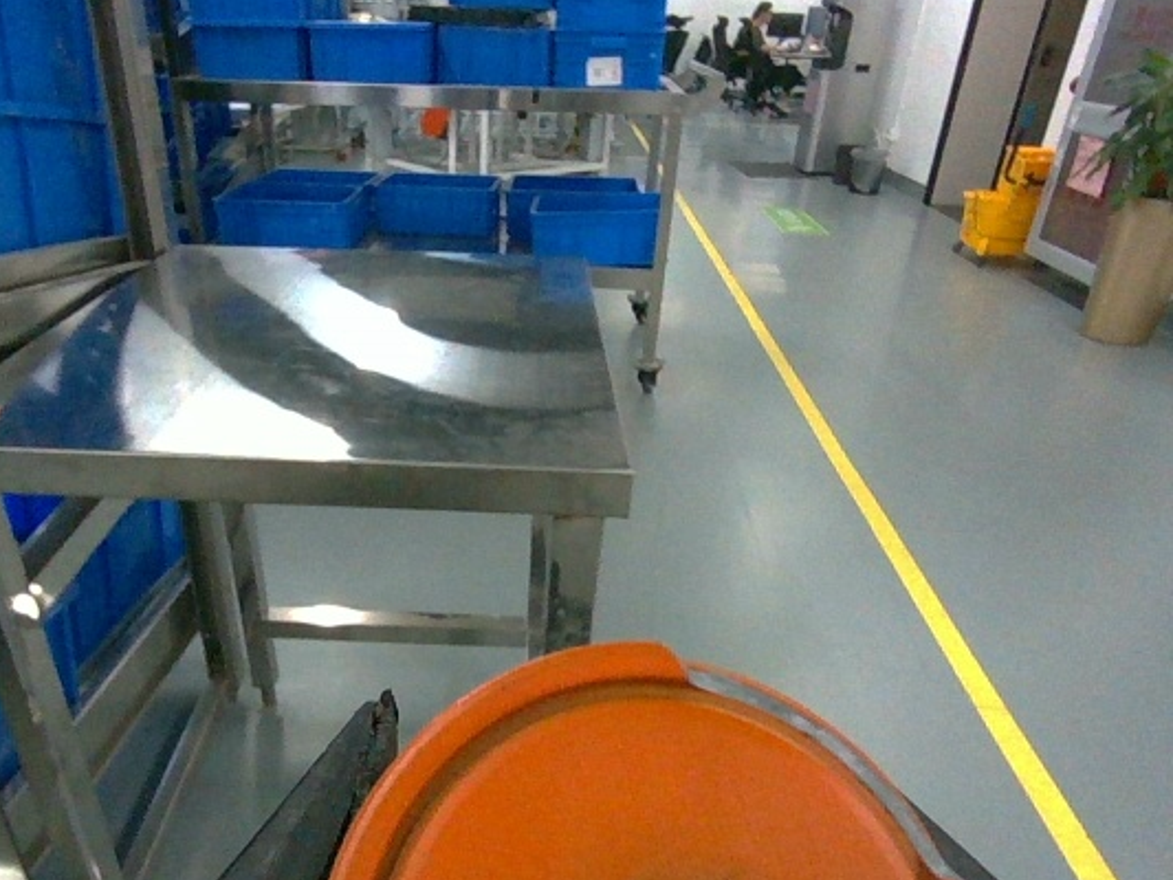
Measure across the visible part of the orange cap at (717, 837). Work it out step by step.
Real size ~ 4.4 cm
Edges: (346, 837), (929, 837)
Size in the image = 929 - 346 = 583 px
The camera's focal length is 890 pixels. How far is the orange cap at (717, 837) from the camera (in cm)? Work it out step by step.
Distance = focal length * real size / size in the image = 890 * 4.4 / 583 = 6.7 cm
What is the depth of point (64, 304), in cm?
92.7
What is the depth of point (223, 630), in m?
1.44
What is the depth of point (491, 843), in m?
0.06
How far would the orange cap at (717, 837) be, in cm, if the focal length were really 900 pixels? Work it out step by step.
Distance = focal length * real size / size in the image = 900 * 4.4 / 583 = 6.8 cm
